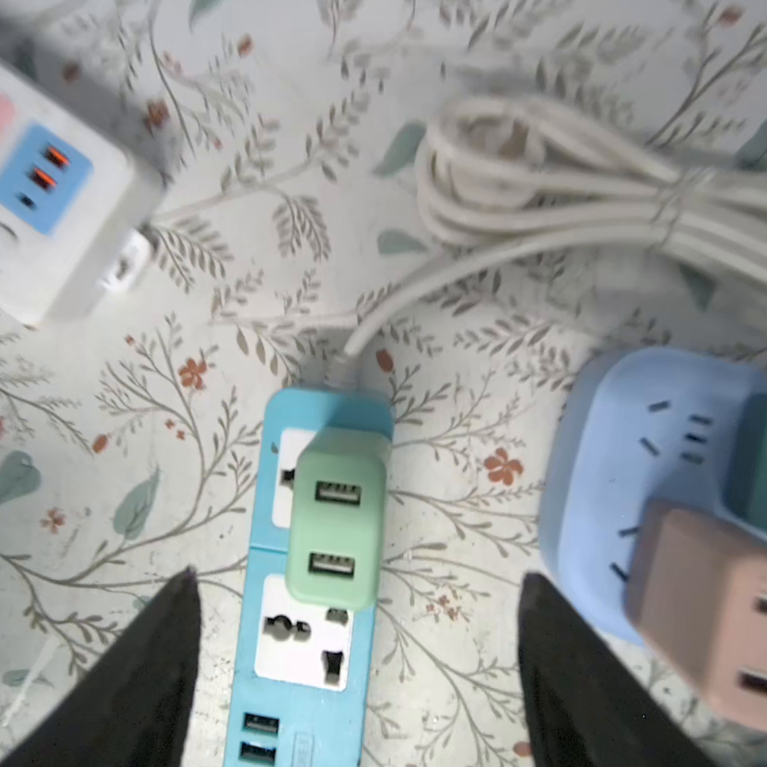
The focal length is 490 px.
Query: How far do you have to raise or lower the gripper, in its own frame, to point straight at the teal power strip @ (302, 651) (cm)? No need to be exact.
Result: Down 9 centimeters
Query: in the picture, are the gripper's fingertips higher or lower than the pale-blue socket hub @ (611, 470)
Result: Lower
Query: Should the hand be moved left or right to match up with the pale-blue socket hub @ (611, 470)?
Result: Right
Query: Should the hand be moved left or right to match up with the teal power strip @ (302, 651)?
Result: Left
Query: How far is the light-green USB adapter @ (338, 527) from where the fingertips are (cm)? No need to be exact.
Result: Approximately 4 centimeters
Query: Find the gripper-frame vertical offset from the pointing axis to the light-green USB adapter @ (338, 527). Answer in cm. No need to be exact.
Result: Down 2 centimeters
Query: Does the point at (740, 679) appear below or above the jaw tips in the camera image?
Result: Below
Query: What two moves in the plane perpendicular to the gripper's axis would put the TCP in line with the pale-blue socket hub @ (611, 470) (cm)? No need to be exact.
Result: Right 9 centimeters, down 4 centimeters
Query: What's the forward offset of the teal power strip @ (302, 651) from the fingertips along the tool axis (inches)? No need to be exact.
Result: Approximately 2 inches
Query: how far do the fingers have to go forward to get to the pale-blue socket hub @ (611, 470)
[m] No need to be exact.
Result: Approximately 0.07 meters
